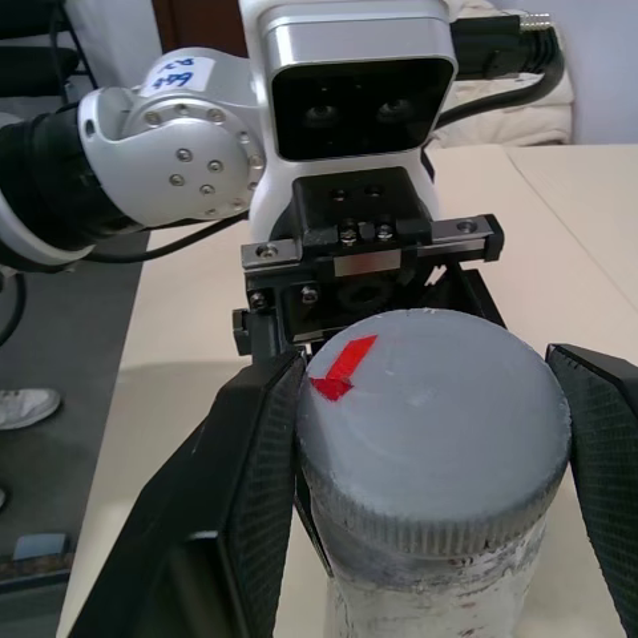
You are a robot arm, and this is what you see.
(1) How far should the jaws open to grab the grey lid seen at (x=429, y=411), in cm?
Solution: 4.6 centimetres
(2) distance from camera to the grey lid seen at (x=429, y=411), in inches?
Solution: 3.6 inches
